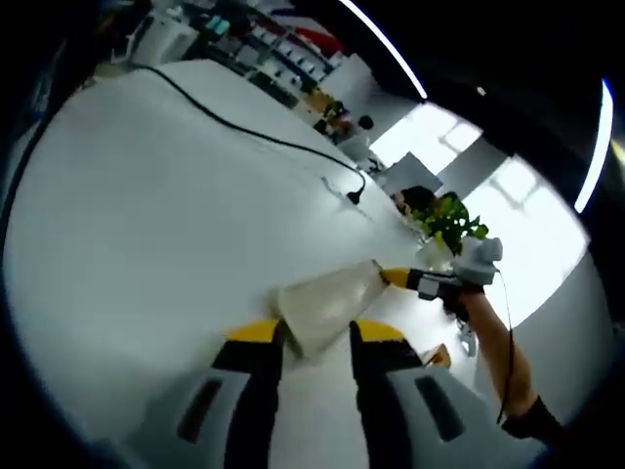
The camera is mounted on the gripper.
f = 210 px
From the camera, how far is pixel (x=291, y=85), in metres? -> 2.214 m, roughly.
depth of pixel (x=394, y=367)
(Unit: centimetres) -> The camera is 6.4 cm from pixel (x=394, y=367).
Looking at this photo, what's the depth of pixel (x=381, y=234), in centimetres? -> I'd say 48.5 cm.
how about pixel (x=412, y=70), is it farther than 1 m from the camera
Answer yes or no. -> Yes.
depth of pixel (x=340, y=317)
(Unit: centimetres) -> Its depth is about 16.7 cm.
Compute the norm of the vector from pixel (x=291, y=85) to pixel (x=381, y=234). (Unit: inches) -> It comes to 104.8 in.
